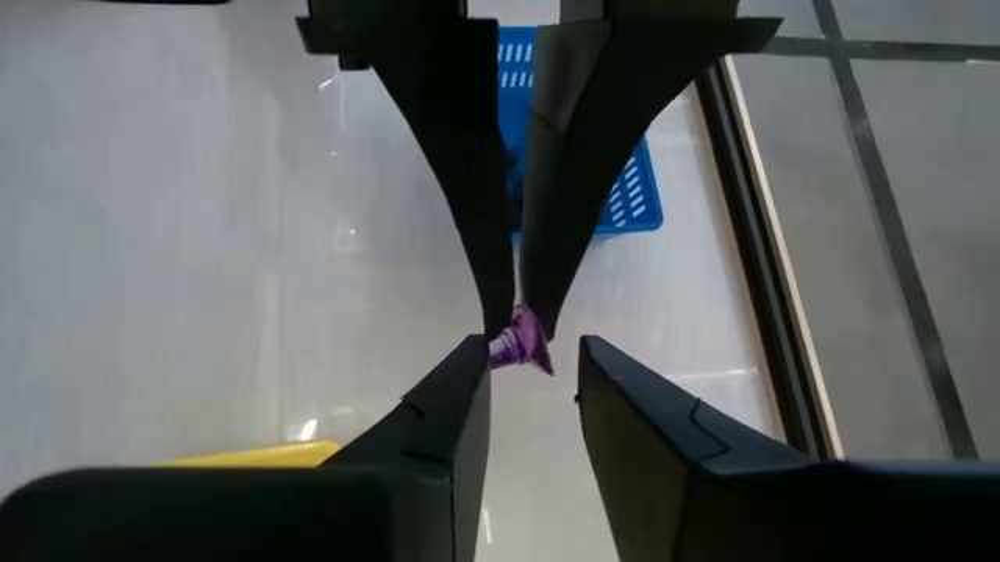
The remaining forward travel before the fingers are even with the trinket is 14 millimetres.
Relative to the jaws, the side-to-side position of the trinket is 5 millimetres to the left.
